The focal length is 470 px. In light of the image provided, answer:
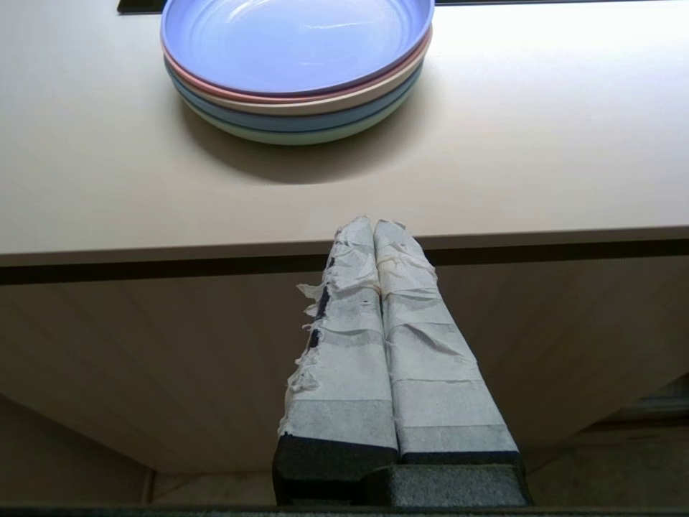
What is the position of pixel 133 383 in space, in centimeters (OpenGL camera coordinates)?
(-21.3, -12.6, -46.1)

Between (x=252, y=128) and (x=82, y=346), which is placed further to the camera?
(x=82, y=346)

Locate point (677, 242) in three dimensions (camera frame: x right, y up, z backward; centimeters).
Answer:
(21.5, 1.0, -30.4)

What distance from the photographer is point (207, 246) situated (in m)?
0.271

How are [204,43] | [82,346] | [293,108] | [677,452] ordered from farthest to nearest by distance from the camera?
[677,452]
[82,346]
[204,43]
[293,108]

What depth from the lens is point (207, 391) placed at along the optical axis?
1.621 feet

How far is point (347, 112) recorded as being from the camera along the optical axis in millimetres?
271

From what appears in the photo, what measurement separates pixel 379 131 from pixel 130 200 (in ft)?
0.549

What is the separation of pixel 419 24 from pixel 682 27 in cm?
22.4

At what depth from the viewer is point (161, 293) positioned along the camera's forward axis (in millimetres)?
309

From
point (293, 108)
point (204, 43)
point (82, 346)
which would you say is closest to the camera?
point (293, 108)

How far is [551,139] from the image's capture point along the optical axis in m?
0.312

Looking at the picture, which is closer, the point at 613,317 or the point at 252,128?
the point at 252,128

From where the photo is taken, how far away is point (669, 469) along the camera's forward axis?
0.986m

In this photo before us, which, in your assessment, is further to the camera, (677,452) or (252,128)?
(677,452)

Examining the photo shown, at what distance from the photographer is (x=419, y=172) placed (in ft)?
0.978

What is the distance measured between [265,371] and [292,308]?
0.142m

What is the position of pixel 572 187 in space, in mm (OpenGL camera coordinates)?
(142, 44, -294)

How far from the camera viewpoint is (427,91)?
33.3 cm

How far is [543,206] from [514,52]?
139 millimetres

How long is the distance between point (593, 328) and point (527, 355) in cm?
7.1

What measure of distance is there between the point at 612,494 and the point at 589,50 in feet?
3.145

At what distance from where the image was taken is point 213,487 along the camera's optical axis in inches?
35.54
